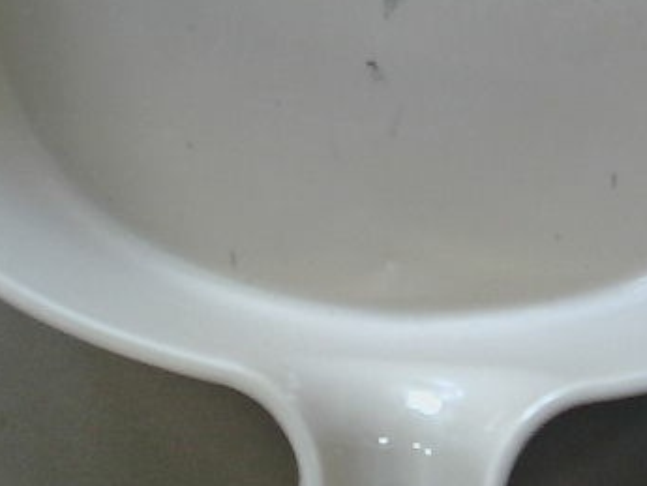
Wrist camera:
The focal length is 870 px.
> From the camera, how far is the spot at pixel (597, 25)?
Maybe 7.7 in.
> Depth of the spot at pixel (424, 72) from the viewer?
Around 7.7 in.
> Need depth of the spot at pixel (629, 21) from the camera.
7.7 in or so.
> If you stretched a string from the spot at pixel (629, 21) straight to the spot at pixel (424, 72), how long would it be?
Just about 1.9 in.
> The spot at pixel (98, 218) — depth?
That's 7.5 in.
